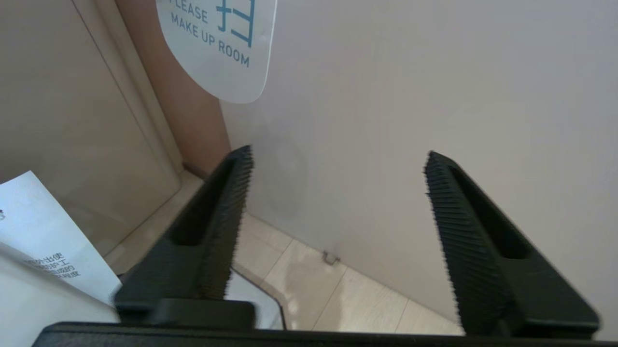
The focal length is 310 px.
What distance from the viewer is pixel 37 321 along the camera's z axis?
0.213 meters
